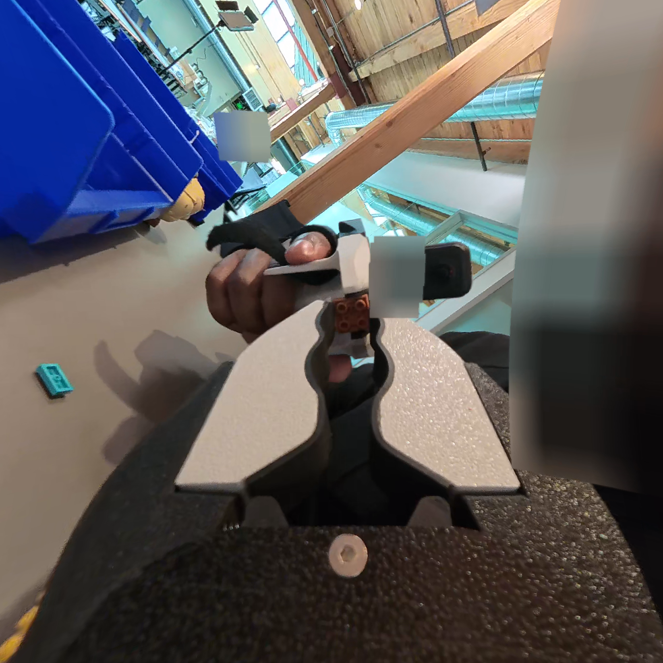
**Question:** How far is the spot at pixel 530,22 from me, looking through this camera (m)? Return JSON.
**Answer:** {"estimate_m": 1.52}

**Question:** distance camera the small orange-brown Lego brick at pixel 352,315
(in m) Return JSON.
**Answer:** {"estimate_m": 0.14}

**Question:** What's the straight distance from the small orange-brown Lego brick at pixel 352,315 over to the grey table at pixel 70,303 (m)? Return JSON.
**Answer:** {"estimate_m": 0.18}

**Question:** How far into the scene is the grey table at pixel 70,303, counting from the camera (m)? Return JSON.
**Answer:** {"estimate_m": 0.21}

